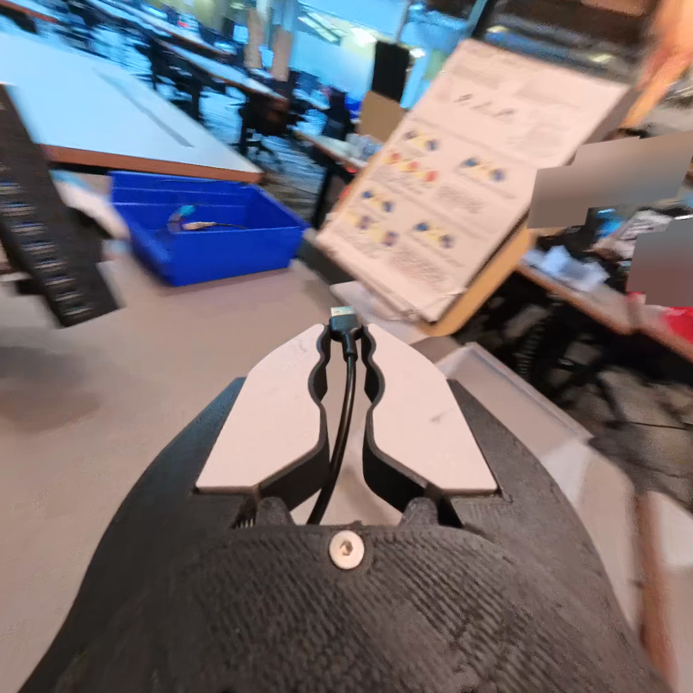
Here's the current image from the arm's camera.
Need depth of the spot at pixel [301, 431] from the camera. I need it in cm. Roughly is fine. approx. 8 centimetres
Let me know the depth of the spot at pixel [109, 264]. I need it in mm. approx. 480 millimetres
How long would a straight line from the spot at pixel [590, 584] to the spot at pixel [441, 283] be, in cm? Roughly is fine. approx. 48 centimetres
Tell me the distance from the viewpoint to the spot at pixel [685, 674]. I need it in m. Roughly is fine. approx. 0.31 metres
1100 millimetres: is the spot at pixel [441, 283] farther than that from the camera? nope
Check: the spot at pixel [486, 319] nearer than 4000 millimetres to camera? yep
